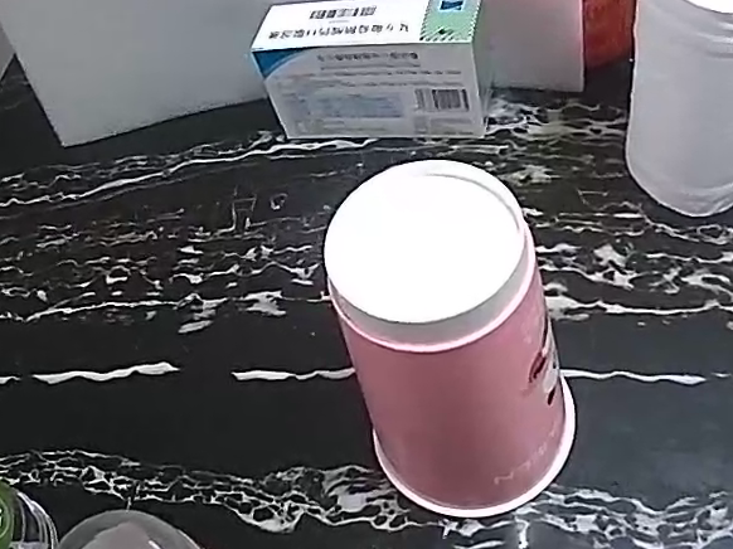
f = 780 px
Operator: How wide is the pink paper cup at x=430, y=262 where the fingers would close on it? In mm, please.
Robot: Close to 62 millimeters.
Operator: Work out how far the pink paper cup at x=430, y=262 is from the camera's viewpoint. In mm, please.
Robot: The camera is 219 millimeters from the pink paper cup at x=430, y=262.
